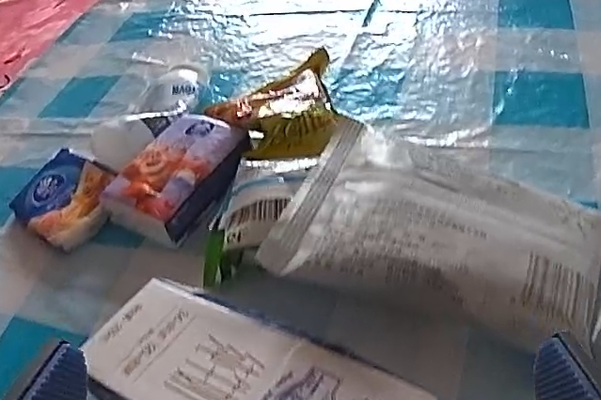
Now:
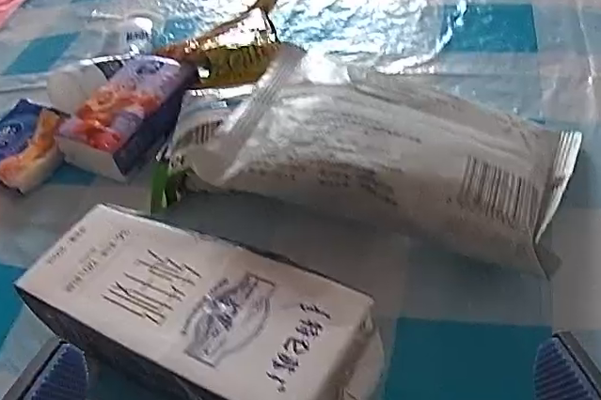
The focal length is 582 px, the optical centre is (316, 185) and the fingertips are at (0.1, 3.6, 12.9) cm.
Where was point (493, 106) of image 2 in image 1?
[547, 189]
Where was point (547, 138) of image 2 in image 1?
out of view
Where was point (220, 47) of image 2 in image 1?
[275, 115]
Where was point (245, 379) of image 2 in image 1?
out of view
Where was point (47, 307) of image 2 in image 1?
[106, 390]
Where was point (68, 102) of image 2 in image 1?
[113, 158]
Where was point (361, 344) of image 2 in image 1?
out of view
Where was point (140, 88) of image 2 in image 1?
[191, 152]
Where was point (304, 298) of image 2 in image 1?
[369, 394]
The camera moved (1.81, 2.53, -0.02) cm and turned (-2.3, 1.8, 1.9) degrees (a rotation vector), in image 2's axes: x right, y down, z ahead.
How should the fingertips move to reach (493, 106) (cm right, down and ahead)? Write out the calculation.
In image 1: (547, 189)
Lens distortion: significant, but it mostly cancels in the depth
Without the rotation = (547, 189) rotated by (2.3, -1.8, -1.9) degrees = (526, 158)
Disparity in y = 158 - 106 = 52 px
Pixels from centre = 158 - 185 = -27 px
Depth = (focal length × move down - pixels from centre × move ahead) / disparity = (582 × 2.53 - (-27) × (-0.02)) / 52 = (1472.46 - 0.54) / 52 = 1471.92 / 52 = 28.3 cm
Right of the camera ≈ 8.9 cm
Down from the camera ≈ -4.0 cm
Offset = (right, down, depth) - fingertips = (8.9, -4.0, 28.3) - (0.1, 3.6, 12.9) = (8.8, -7.6, 15.4) cm
Between the fingers? no
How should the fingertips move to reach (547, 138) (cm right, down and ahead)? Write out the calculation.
In image 1: out of view, so can't triangulate
Depth ≈ 24.4 cm
Right of the camera ≈ 10.3 cm
Down from the camera ≈ -2.1 cm
Offset = (right, down, depth) - fingertips = (10.3, -2.1, 24.4) - (0.1, 3.6, 12.9) = (10.2, -5.7, 11.5) cm
Between the fingers? no
